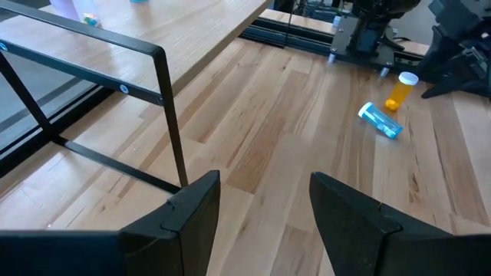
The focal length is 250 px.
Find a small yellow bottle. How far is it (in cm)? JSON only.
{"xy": [408, 79], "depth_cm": 37.6}
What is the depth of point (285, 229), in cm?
26.5
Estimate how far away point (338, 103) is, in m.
0.420
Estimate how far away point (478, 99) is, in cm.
46.1
